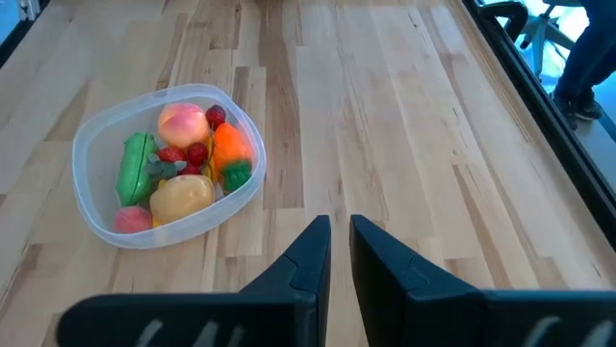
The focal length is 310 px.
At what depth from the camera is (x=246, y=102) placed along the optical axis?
414 mm

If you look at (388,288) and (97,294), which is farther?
(97,294)

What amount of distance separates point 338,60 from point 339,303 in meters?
0.349

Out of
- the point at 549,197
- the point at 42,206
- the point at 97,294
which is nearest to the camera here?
the point at 97,294

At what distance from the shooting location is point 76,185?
0.950 feet

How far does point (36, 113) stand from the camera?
0.386m

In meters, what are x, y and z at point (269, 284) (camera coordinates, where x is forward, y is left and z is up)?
(0.061, 0.008, -0.021)

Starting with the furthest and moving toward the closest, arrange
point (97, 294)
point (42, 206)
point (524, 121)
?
point (524, 121) → point (42, 206) → point (97, 294)

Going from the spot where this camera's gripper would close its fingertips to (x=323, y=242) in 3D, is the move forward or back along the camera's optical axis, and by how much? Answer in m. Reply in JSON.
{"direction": "back", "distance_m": 0.027}

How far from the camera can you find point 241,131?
34.0 centimetres

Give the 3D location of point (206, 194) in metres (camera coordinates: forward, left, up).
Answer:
(0.290, 0.098, -0.018)

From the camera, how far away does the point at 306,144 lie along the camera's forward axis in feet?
1.242

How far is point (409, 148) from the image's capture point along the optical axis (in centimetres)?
38.3

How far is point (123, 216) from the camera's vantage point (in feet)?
0.934

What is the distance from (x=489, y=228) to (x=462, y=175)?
0.068 meters

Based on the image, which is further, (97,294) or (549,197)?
(549,197)

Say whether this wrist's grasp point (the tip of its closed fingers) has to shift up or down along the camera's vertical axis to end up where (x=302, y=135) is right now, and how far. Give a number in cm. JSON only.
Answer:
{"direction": "up", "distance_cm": 6.8}

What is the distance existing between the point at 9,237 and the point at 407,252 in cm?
38.7

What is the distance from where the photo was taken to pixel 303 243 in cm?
8.1

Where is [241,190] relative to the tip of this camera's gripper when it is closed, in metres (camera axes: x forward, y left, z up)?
(0.180, 0.076, 0.004)

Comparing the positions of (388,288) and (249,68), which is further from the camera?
(249,68)

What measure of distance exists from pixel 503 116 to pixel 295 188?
12.14 inches

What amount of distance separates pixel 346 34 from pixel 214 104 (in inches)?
10.95

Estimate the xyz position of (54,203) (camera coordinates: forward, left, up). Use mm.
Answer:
(319, 266, -30)

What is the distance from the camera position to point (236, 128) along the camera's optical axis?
344 mm

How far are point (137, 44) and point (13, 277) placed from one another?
13.76 inches

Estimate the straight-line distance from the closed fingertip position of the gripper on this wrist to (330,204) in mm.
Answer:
226
